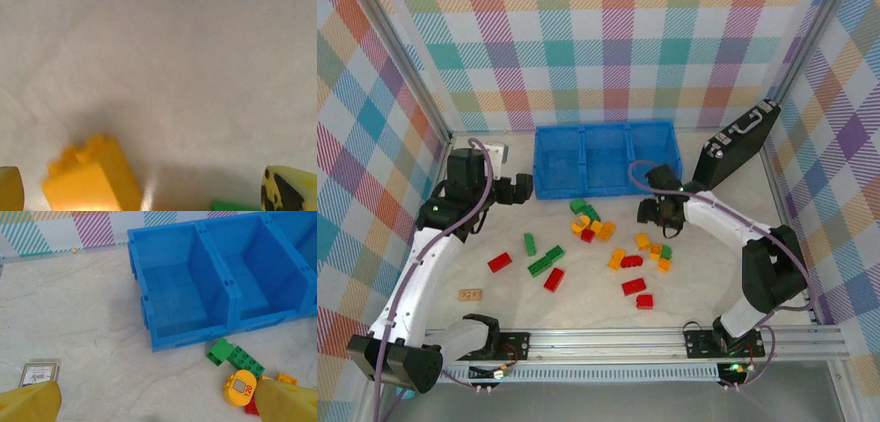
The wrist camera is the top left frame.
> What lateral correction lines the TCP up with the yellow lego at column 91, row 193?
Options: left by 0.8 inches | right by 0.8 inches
left by 0.8 inches
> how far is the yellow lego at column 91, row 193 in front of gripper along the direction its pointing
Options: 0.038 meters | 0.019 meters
0.038 meters
